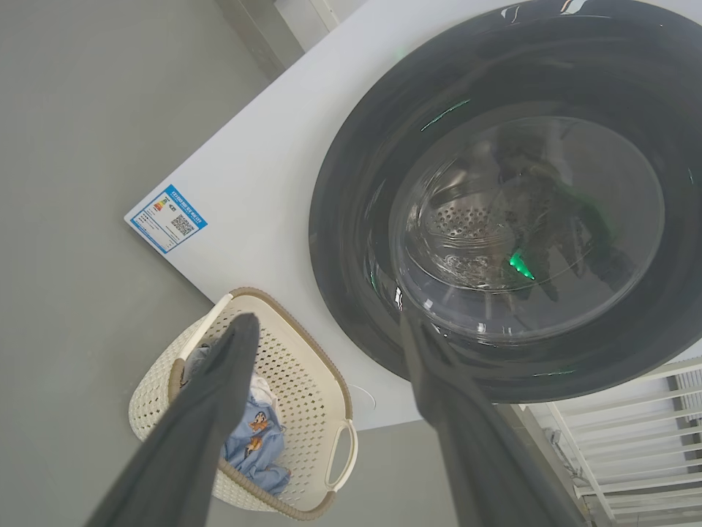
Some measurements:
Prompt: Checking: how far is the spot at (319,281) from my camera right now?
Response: Roughly 44.6 centimeters.

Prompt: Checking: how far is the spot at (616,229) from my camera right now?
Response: Roughly 40.0 centimeters.

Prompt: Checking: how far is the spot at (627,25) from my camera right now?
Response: Roughly 25.9 centimeters.

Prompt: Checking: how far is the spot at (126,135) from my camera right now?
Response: Roughly 54.8 centimeters.

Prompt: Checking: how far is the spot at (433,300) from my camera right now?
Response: Roughly 50.4 centimeters.

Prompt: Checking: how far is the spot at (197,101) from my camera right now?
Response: Roughly 70.6 centimeters.

